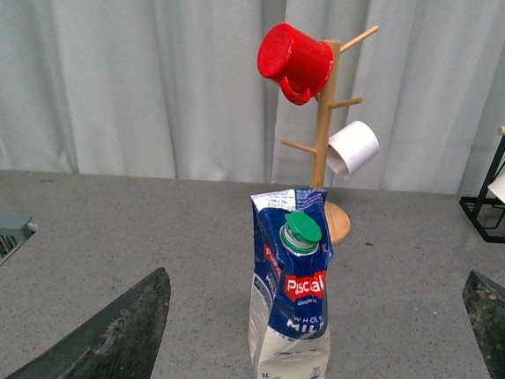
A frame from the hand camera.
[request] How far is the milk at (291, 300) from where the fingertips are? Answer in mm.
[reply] Approximately 173 mm.
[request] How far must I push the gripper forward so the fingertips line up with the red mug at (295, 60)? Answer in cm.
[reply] I'd say 35.9 cm.
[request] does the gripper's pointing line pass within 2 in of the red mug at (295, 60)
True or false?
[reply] True.
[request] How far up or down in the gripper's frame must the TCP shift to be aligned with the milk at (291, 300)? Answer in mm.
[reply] Move the gripper 122 mm down.
